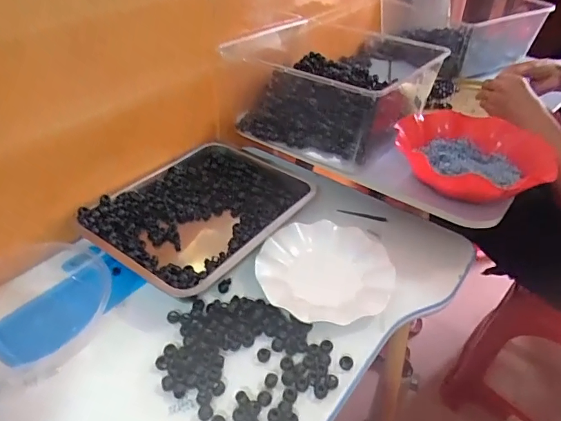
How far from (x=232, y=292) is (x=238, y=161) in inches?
10.59

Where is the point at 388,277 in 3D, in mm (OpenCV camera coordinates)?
(150, 92, 609)

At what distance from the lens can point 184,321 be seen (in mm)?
536

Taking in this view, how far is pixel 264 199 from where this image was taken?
714 millimetres

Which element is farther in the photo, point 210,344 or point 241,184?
point 241,184

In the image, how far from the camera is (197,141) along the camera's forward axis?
2.550ft

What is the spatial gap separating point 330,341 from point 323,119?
1.303 feet

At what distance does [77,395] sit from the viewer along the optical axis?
0.47 metres

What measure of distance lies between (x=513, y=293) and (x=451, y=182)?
52.9cm

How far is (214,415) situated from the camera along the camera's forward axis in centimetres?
45.1

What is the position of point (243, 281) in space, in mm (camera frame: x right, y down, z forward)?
(-50, 94, 585)

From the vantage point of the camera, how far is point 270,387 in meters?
0.48

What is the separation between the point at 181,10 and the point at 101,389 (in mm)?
500

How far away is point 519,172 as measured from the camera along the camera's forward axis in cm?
65.3

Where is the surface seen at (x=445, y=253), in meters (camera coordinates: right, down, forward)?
(0.248, 0.065, 0.662)

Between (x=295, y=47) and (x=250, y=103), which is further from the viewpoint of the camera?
(x=295, y=47)

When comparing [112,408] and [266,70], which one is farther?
[266,70]

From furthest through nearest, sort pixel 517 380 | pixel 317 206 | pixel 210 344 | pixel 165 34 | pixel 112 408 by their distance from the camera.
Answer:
1. pixel 517 380
2. pixel 317 206
3. pixel 165 34
4. pixel 210 344
5. pixel 112 408

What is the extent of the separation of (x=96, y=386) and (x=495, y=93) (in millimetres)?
806

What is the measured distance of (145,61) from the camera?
0.65 metres

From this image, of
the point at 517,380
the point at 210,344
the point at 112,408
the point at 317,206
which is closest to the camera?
the point at 112,408

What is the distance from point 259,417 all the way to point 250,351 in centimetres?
7.8

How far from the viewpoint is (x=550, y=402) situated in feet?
3.81
